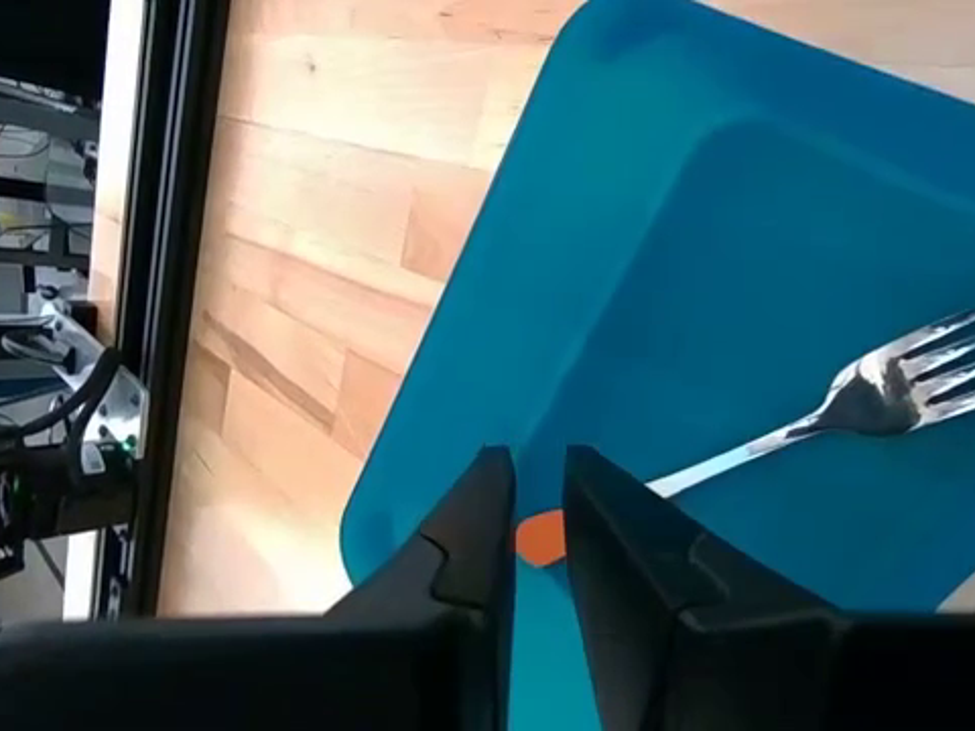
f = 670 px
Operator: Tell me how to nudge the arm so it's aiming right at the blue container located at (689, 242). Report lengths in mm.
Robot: right by 52 / up by 19
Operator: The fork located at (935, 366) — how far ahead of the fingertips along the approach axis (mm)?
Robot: 56
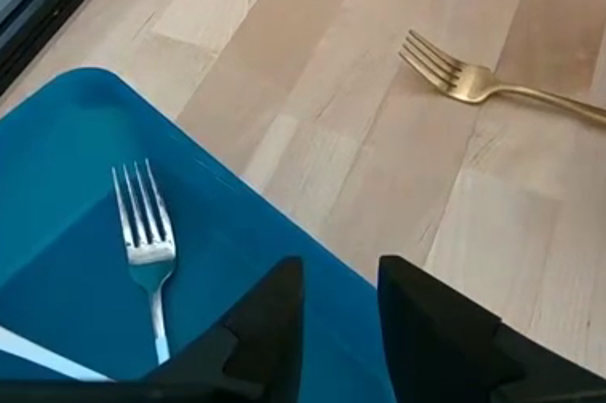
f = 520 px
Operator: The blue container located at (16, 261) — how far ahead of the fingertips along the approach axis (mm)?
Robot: 109
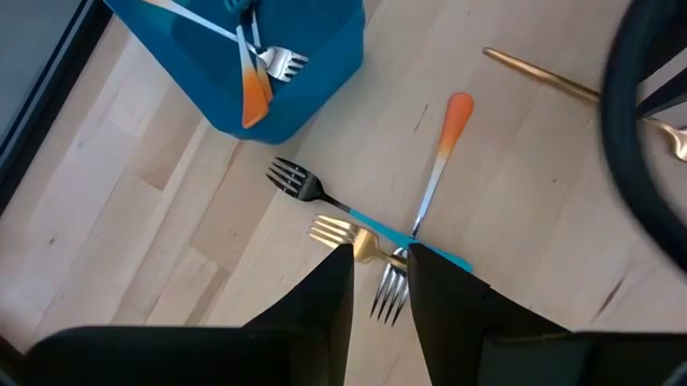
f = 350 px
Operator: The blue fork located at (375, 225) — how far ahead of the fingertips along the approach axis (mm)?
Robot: 137
